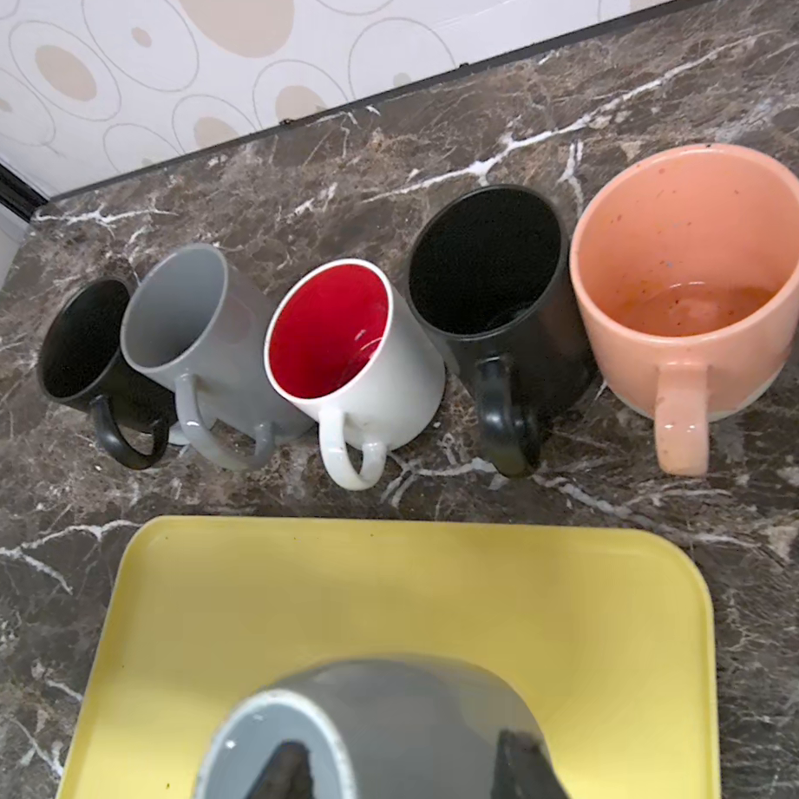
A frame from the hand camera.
> If you ran np.fliplr on the photo, which side would the plain grey mug at (188, 311) appear on, right or left?
right
> If this photo were rotated 180 degrees, which side of the dark mug at (488, 285) would the plain grey mug at (188, 311) be on: left or right?
right
